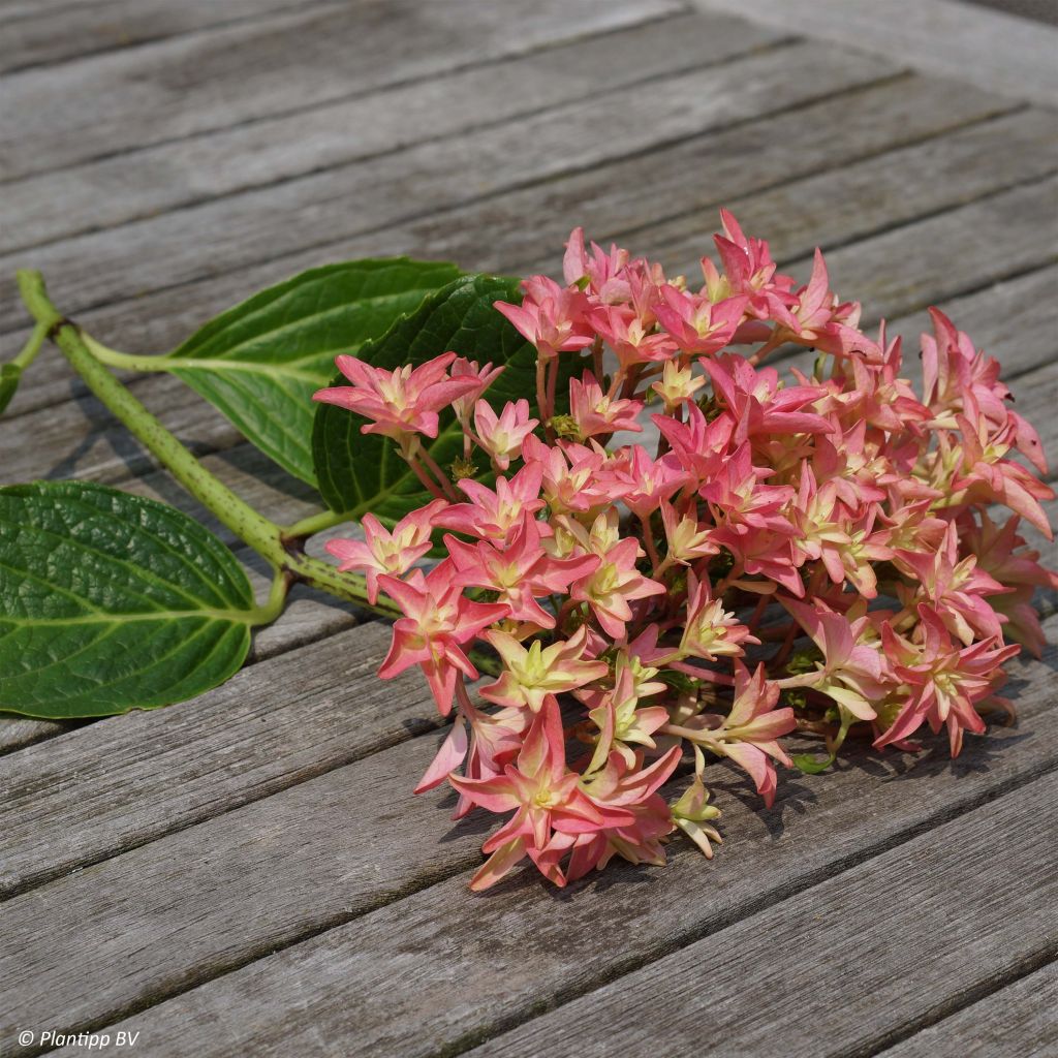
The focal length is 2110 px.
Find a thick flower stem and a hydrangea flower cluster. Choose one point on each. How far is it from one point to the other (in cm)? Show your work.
Thick flower stem: pixel (183, 460), depth ≈ 60.3 cm
Hydrangea flower cluster: pixel (697, 545), depth ≈ 48.9 cm
Difference in the image plane ≈ 14.0 cm
Depth difference = 60.3 − 48.9 = 11.4 cm
Total distance = √(difference in the image plane² + depth difference²) = √(14.0² + 11.4²) = 18.1 cm
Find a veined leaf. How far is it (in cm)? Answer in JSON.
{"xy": [298, 346], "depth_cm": 62.3}
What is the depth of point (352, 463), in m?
0.559
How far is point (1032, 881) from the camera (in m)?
0.498
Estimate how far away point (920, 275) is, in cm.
74.9
